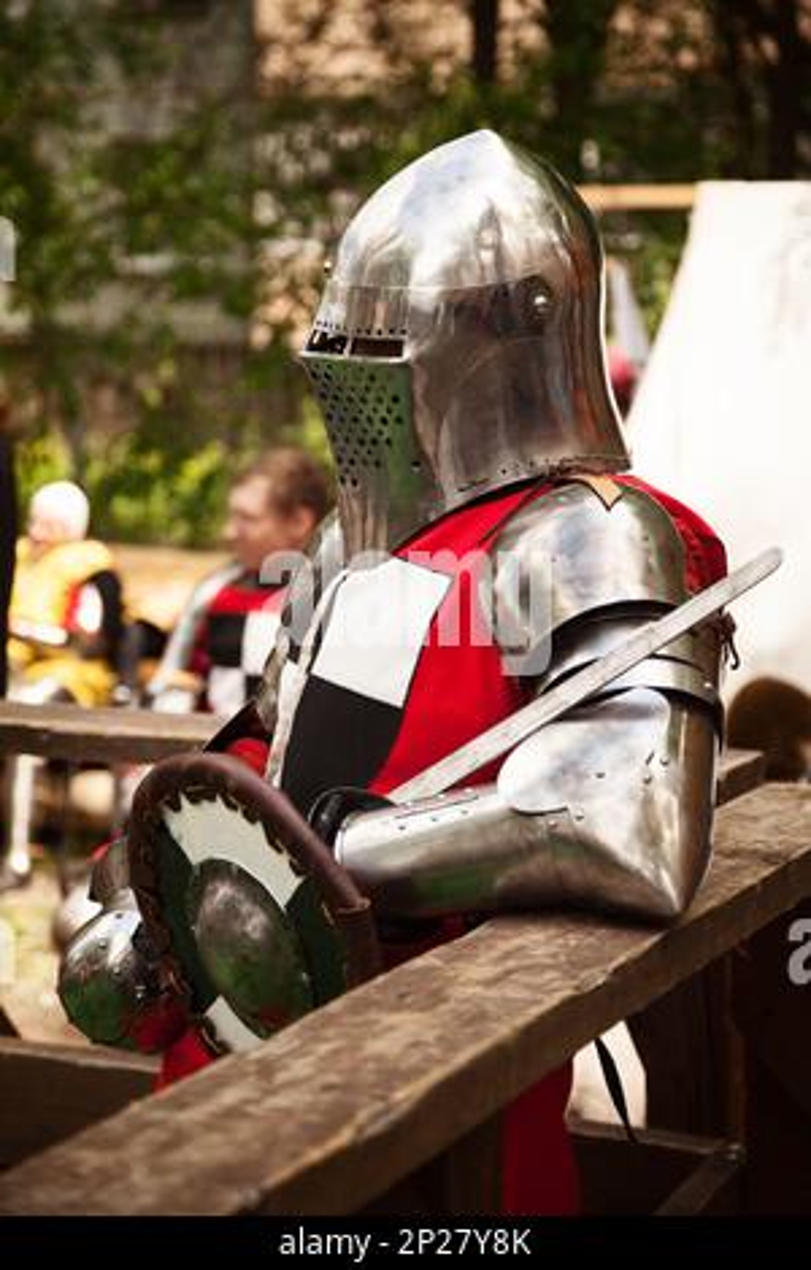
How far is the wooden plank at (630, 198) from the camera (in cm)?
739.6
